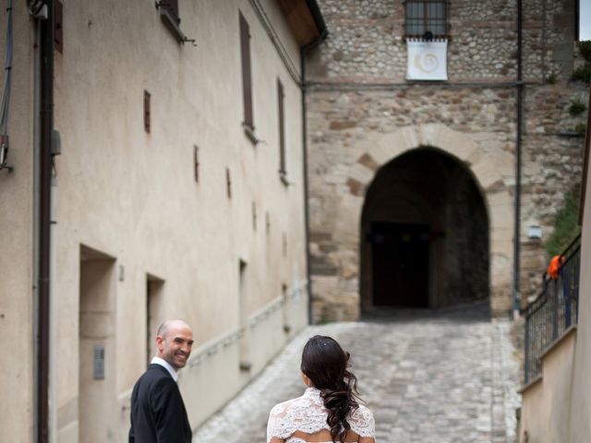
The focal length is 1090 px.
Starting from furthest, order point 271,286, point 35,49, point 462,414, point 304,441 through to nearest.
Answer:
point 271,286 > point 462,414 > point 35,49 > point 304,441

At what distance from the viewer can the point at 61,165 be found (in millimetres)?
7039

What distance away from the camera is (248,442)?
1055 cm

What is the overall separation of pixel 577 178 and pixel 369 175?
11.8ft

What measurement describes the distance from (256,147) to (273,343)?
2.84 m

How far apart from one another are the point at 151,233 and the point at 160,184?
53cm

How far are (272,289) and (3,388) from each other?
9363mm

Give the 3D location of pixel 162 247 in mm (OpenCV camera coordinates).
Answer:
(-1175, 233, 9648)

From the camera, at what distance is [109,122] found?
813 cm

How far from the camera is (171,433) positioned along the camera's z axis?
4.62 metres

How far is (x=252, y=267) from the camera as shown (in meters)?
14.1

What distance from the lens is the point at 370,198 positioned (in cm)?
2477

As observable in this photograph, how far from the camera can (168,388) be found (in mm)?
4664

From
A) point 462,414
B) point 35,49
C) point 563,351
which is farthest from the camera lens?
point 462,414

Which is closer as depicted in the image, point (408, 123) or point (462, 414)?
point (462, 414)

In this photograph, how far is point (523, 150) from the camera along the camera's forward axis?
18.7 m

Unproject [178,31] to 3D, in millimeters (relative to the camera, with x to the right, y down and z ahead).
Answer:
(-1097, -1782, 10219)

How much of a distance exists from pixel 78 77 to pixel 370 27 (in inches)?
478

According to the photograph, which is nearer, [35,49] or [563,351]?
[35,49]

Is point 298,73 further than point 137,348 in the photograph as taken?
Yes

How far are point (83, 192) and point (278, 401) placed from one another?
221 inches

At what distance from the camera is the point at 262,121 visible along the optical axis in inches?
598

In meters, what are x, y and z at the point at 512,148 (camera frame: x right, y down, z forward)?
(3.73, -1.26, 18.75)
